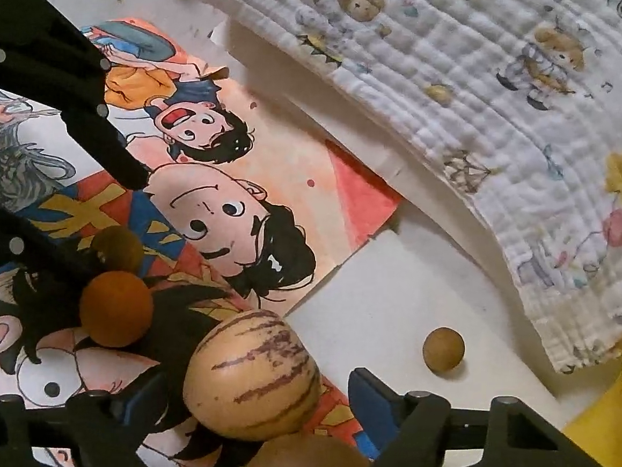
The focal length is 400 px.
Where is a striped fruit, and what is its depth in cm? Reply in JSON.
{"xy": [249, 376], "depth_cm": 14.1}
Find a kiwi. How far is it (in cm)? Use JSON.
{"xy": [303, 462], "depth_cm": 13.0}
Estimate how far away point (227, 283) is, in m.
0.220
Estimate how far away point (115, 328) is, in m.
0.162
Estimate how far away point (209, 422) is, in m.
0.146
